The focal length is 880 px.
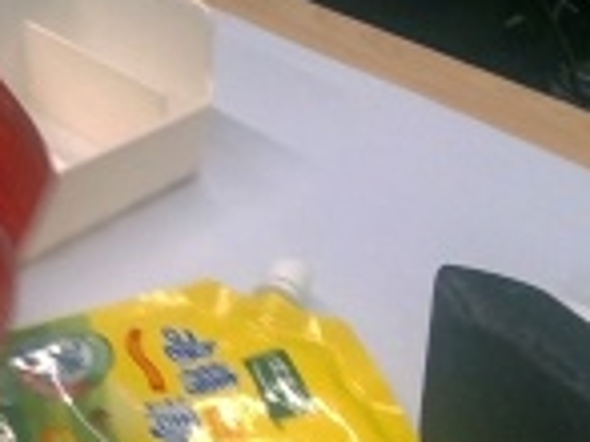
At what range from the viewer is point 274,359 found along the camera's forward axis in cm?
36.0

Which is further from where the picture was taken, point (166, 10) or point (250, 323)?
point (166, 10)

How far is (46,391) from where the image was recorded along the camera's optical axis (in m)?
0.33

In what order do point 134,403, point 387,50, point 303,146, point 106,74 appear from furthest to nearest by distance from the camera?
point 387,50 → point 303,146 → point 106,74 → point 134,403

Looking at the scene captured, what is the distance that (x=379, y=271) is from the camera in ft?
1.45

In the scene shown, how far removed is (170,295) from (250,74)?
0.24 metres

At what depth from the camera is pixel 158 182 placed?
46.5 cm

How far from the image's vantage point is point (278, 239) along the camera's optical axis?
45.6 centimetres

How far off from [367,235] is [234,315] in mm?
108

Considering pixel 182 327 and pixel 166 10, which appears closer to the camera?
pixel 182 327

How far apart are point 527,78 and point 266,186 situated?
1.61 meters

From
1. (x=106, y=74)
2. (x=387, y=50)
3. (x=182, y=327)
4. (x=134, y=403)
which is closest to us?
(x=134, y=403)

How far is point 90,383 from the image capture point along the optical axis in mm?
341

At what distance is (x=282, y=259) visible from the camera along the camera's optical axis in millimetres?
444

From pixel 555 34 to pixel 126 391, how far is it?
184.8cm

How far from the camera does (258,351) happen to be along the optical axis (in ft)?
1.19

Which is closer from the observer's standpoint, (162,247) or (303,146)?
(162,247)

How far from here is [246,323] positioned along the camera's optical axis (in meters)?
0.38

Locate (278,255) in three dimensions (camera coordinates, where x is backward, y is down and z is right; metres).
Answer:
(-0.446, 0.017, -0.010)

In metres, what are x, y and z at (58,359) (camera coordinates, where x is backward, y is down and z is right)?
(-0.349, 0.057, -0.098)

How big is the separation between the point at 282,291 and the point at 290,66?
0.846 feet

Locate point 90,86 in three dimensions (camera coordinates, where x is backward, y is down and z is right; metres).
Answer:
(-0.483, -0.076, -0.115)
